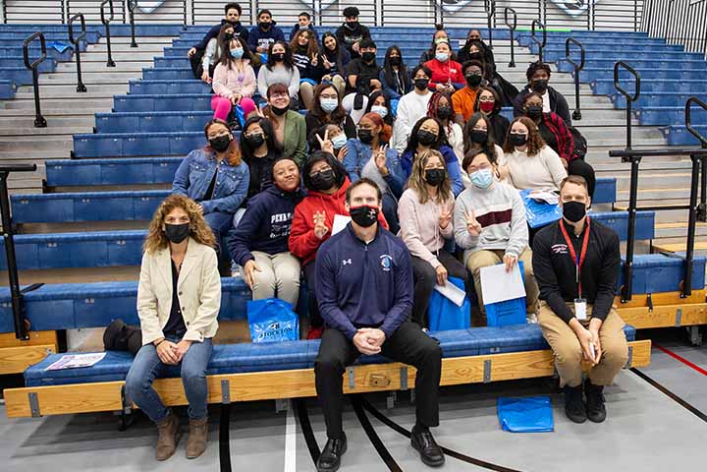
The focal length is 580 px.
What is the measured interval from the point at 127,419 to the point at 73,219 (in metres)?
1.99

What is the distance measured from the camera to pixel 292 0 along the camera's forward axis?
12.6 meters

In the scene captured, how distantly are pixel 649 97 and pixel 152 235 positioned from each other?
6.49 metres

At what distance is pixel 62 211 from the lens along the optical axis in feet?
14.4

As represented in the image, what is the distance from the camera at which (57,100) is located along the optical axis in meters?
6.39

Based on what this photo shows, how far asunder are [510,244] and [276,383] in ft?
5.29

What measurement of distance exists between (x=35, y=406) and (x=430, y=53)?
5.19 metres

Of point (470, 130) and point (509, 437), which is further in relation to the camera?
point (470, 130)

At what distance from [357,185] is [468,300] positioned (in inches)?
40.6

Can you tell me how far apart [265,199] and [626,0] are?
41.3 feet

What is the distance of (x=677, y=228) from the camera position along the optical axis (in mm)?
4766

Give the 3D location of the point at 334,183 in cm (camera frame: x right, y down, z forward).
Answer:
(-12, -32, 349)

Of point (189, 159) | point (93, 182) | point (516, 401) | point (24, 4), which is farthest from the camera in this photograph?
point (24, 4)

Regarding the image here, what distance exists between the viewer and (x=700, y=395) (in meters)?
3.20

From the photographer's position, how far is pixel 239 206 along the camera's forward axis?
3.96 m

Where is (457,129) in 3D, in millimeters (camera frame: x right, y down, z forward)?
(837, -861, 4676)

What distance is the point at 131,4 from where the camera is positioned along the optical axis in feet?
27.7

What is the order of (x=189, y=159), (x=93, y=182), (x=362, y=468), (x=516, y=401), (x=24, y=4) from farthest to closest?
(x=24, y=4) > (x=93, y=182) > (x=189, y=159) > (x=516, y=401) > (x=362, y=468)

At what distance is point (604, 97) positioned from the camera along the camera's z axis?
24.2ft

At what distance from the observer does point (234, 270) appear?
3650 mm

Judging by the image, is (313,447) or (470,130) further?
(470,130)

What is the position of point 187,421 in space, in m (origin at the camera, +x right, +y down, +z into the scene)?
(-0.90, 1.00, 3.11)

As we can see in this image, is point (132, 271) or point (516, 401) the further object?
point (132, 271)
